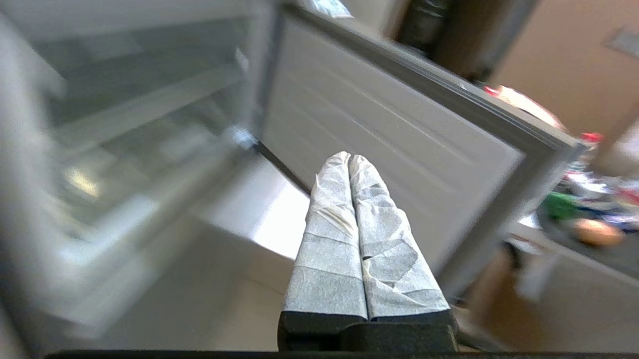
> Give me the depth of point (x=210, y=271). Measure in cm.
64.0
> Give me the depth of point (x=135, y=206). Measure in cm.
51.8
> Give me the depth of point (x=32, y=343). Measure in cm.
42.2
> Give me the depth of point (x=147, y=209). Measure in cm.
55.3
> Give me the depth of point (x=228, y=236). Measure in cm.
71.8
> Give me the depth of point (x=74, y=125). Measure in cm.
35.3
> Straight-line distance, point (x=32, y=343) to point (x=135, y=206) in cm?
21.3
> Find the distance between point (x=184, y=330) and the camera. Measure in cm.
57.8
